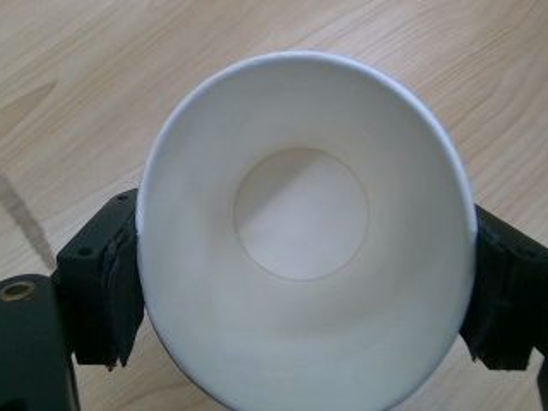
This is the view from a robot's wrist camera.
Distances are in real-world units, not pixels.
| distance between point [290, 331] and point [220, 303] | 2.0 centimetres |
| point [440, 343] z-depth | 8.0 centimetres |
| distance from camera to point [377, 333] | 9.3 centimetres |
| closer to viewer point [377, 230] vs point [136, 60] | point [377, 230] |
| point [47, 256] range from camera | 16.9 centimetres |
| measured depth of point [220, 303] | 9.7 centimetres |
